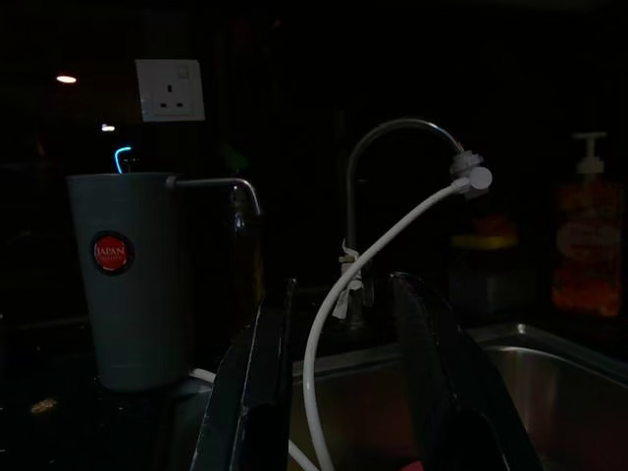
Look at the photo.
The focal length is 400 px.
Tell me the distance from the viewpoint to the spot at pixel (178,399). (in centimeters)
I'd say 44 cm.
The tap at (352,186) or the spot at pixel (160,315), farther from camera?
The tap at (352,186) is deeper.
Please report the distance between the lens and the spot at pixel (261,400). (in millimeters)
Estimated at 66 mm.
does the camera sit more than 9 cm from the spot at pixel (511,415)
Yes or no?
no
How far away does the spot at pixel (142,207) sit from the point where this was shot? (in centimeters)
That's 40 cm.
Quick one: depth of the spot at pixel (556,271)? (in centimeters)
Somewhere near 60 cm.
